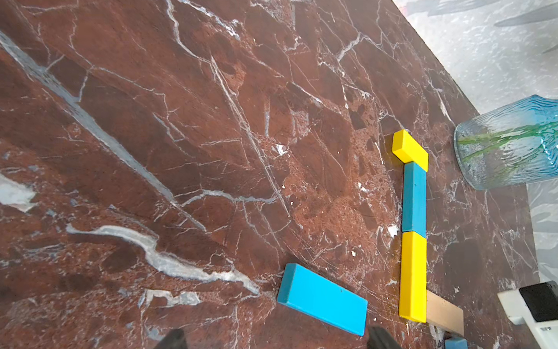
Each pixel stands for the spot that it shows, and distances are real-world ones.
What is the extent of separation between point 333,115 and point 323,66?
5.7cm

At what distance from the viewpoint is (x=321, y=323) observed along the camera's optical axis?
0.217m

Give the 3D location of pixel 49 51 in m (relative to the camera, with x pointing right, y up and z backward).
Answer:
(-0.135, 0.068, -0.158)

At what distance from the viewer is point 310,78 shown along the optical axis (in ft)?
0.954

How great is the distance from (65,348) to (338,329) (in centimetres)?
19.6

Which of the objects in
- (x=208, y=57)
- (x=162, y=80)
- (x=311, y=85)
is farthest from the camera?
(x=311, y=85)

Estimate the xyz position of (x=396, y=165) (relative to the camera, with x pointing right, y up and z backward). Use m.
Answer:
(0.155, 0.010, -0.349)

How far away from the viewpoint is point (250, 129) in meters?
0.228

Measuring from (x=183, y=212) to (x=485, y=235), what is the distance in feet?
1.751

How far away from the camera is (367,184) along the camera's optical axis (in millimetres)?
303

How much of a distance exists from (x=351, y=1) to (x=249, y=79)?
240mm

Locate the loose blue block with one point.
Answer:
[322,310]

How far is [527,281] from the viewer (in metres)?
0.542

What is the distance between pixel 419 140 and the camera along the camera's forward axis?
406 millimetres

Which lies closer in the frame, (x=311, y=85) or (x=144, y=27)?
(x=144, y=27)

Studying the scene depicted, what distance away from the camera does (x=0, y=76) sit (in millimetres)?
141

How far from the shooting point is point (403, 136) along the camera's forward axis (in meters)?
0.349

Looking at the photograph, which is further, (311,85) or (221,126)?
(311,85)
